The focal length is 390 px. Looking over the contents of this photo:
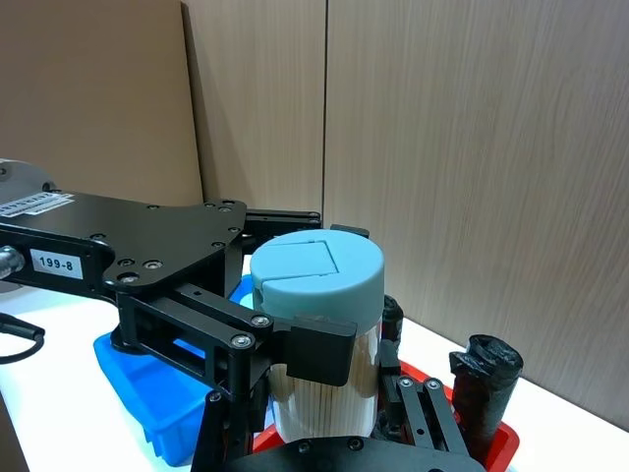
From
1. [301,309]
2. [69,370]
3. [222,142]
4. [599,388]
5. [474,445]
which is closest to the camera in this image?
[301,309]

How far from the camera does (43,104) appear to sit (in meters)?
0.678

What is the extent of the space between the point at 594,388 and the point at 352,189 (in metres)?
0.418

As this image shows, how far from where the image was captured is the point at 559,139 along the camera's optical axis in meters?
0.411

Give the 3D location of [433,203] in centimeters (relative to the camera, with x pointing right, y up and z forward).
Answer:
(16.9, 4.7, 54.0)

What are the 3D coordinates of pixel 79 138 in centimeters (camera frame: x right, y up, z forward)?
(-44.8, 18.9, 73.6)

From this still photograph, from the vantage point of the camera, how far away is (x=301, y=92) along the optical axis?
653 millimetres

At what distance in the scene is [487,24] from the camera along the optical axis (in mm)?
426

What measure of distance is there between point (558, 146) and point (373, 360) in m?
0.393

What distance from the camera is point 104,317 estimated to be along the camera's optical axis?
620 millimetres

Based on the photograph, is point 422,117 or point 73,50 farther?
point 73,50

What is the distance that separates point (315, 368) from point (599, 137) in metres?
0.419

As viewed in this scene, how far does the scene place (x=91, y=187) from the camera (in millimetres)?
781

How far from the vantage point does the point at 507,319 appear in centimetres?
51.4

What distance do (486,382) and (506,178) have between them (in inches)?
9.94

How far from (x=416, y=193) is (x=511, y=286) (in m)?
0.177

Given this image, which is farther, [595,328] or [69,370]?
[69,370]

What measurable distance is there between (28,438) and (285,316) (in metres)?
0.484

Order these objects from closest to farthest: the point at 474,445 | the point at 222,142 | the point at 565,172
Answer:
the point at 474,445, the point at 565,172, the point at 222,142

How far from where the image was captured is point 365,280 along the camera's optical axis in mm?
119

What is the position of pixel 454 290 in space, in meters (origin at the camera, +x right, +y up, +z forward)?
(0.205, -0.078, 0.559)

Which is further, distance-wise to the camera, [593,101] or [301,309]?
[593,101]

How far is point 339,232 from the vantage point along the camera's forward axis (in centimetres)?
14.4
